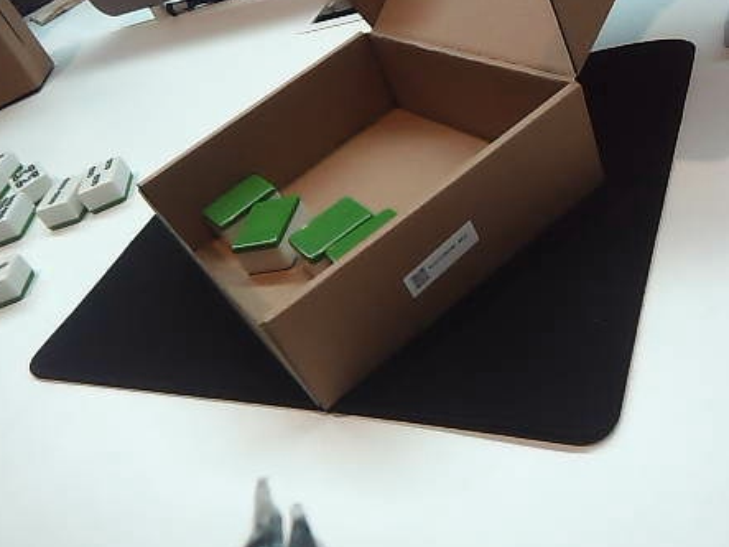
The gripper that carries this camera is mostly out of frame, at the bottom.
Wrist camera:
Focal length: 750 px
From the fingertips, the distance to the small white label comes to 25.1 centimetres.
